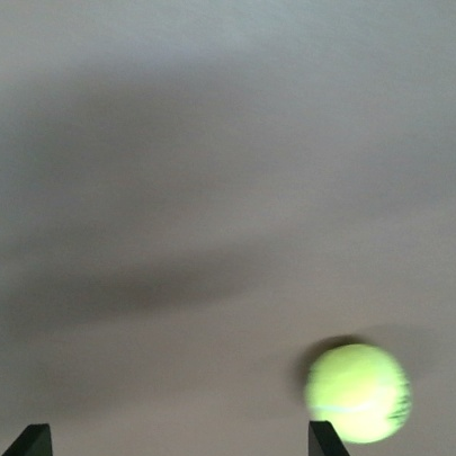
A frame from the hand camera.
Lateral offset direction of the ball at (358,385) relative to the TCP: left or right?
right
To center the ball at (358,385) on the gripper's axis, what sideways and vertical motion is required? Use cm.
11.2cm right; 3.1cm down
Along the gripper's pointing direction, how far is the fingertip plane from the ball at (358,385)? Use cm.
about 12.4cm
